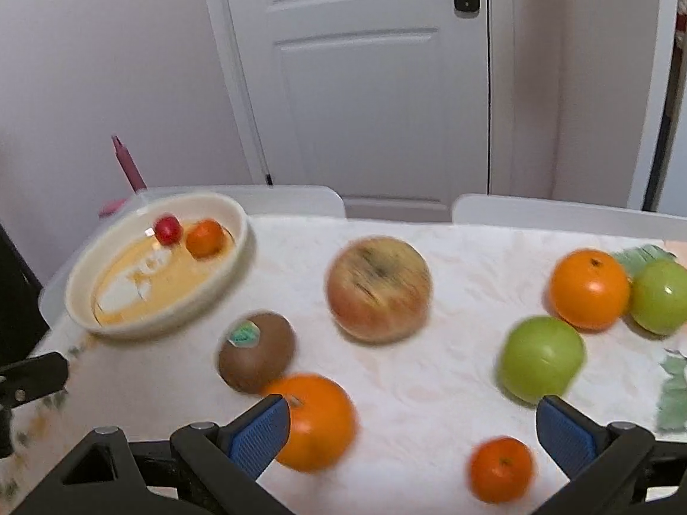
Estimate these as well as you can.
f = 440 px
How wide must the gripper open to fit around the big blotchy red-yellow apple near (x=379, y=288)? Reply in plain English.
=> About 6.9 centimeters.
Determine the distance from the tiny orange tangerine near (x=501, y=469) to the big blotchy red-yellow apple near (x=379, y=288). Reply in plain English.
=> Somewhere around 13.1 centimeters.
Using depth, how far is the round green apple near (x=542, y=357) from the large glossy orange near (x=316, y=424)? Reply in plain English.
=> It's about 13.0 centimeters.
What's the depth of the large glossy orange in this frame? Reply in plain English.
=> 22.6 centimeters from the camera.
